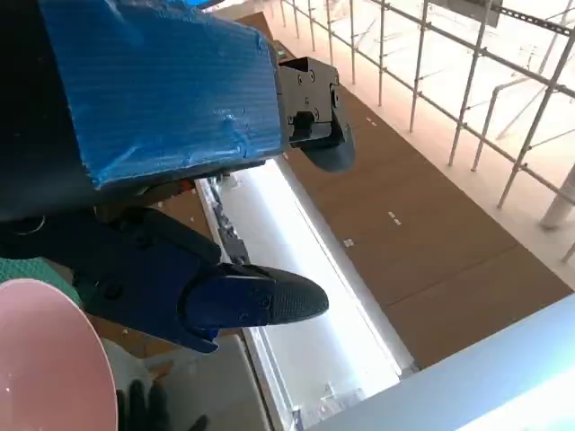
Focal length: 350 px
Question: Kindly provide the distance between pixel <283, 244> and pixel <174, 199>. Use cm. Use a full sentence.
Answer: From pixel <283, 244> to pixel <174, 199> it is 85.3 cm.

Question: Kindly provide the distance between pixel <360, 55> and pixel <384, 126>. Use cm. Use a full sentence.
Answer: From pixel <360, 55> to pixel <384, 126> it is 117.2 cm.

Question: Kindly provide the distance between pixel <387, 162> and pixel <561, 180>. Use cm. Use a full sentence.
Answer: From pixel <387, 162> to pixel <561, 180> it is 113.1 cm.

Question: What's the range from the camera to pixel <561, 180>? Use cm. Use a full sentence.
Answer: Relative to the camera, pixel <561, 180> sits at a depth of 232.7 cm.

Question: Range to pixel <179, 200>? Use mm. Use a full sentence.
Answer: From the viewpoint of this photo, pixel <179, 200> is 2543 mm away.

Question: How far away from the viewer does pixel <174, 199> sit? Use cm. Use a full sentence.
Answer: Pixel <174, 199> has a depth from the camera of 254.8 cm.

